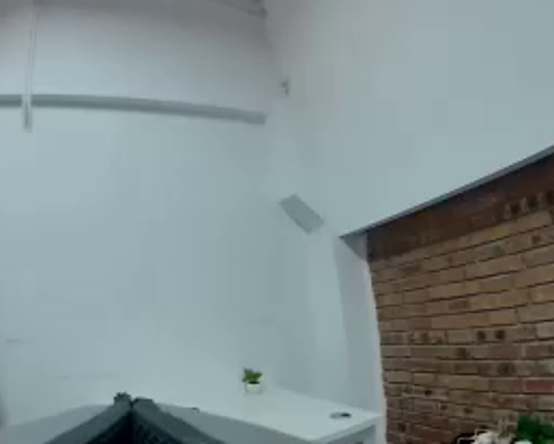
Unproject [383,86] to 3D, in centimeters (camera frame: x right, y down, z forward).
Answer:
(46.1, -54.8, 139.1)

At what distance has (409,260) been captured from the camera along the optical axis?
1.49 m

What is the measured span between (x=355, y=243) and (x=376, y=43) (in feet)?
2.93

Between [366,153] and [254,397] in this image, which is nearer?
[254,397]

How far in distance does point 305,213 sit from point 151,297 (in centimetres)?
83.3

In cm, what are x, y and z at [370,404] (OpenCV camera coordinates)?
(48.1, 81.8, 147.2)

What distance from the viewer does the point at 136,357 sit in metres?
1.08

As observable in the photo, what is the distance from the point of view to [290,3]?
1.81 m

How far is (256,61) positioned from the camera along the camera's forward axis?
1.86m

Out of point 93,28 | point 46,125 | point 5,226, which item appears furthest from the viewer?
point 93,28

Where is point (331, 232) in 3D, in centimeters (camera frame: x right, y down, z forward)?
(25.7, 4.9, 161.4)

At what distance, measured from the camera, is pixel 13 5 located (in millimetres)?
1133

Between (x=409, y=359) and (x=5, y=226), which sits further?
(x=409, y=359)

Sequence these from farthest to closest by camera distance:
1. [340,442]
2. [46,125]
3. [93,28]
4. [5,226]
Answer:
1. [93,28]
2. [46,125]
3. [5,226]
4. [340,442]

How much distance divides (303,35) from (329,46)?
23.2 centimetres

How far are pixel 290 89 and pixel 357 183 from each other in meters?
0.71

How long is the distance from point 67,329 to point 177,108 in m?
1.13

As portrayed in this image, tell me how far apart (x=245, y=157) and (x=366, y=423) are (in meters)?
1.25

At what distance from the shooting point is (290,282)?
1590 millimetres

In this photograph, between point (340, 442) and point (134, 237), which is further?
point (134, 237)

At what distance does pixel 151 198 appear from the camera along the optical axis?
1.31 meters

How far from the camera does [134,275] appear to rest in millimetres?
1167

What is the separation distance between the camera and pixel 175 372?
115.1 centimetres
